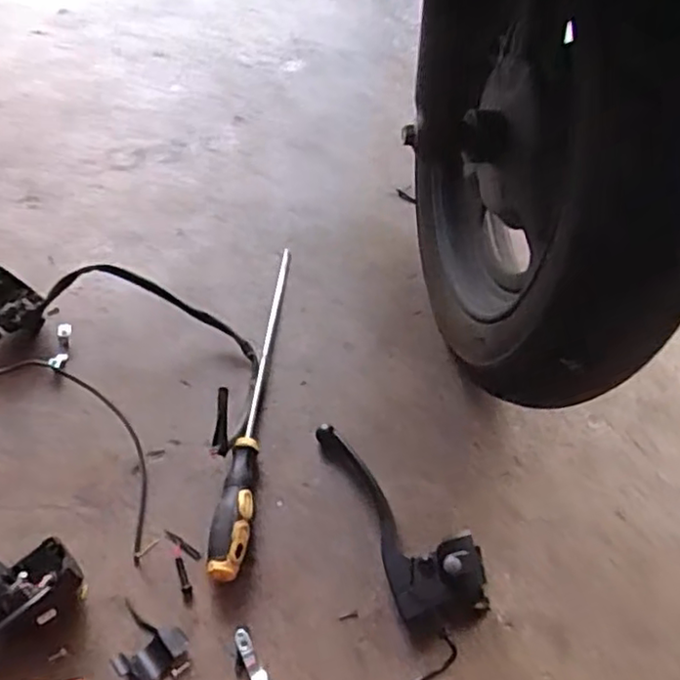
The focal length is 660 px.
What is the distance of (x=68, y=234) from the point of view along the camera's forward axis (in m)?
0.707

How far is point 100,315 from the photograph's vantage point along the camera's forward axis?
647mm

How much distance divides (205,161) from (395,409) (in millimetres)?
408

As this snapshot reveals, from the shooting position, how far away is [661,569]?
20.01 inches

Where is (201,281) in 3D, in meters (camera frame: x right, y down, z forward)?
(-0.139, -0.059, 0.670)

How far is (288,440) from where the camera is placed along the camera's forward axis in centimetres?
56.6

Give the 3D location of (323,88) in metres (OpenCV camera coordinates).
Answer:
(-0.022, -0.341, 0.901)

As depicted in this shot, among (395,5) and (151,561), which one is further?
(395,5)

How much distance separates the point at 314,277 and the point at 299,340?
0.084 metres

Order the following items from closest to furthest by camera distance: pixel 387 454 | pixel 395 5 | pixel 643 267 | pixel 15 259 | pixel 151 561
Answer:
pixel 643 267 → pixel 151 561 → pixel 387 454 → pixel 15 259 → pixel 395 5

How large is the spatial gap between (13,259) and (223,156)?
272 mm

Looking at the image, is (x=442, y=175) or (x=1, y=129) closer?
(x=442, y=175)

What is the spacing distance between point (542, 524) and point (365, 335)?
233mm

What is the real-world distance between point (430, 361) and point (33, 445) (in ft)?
1.161

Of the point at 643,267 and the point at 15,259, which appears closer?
the point at 643,267

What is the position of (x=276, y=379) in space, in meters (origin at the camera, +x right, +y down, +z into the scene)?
(-0.058, 0.036, 0.602)

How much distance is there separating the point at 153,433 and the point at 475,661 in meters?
0.309

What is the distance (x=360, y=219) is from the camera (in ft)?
2.435

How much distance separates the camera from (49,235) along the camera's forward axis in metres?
0.706

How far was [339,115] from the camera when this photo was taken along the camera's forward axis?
85.9 centimetres

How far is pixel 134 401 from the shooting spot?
583 millimetres

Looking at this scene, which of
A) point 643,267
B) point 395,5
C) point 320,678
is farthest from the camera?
point 395,5

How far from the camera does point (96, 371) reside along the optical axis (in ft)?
1.966
